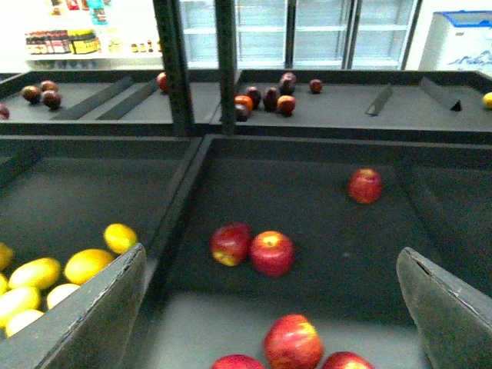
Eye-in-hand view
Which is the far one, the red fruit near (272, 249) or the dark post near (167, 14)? The dark post, by depth.
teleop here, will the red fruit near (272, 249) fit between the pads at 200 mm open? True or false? true
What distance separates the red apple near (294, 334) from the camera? That's 43.2 cm.
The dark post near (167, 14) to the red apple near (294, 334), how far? Straight line: 78.6 cm.
